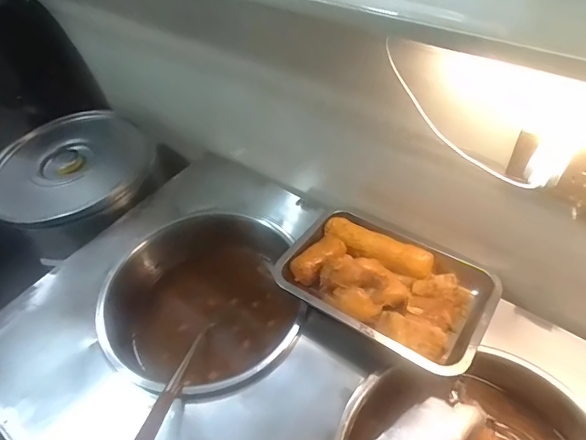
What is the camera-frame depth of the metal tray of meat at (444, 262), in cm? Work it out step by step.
Edge pixels: (295, 240), (483, 338)
Actual size across the view: about 33.0 cm
Size in the image = sqrt((483 - 295)^2 + (338 - 240)^2) = 212 px
Focal length: about 430 px
Distance = focal length * actual size / size in the image = 430 * 33.0 / 212 = 66.9 cm
